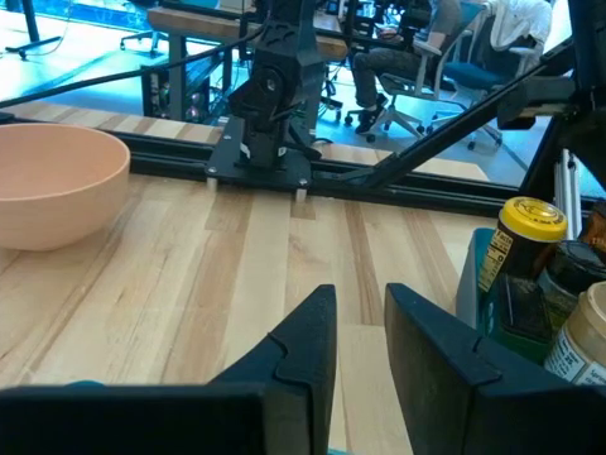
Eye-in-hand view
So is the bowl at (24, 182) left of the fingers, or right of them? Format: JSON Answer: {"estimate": "left"}
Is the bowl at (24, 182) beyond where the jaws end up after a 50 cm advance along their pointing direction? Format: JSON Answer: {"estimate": false}
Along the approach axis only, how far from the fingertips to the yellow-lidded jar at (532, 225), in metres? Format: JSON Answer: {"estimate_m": 0.196}
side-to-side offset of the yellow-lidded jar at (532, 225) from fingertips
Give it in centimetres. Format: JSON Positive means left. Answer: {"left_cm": -14.4}
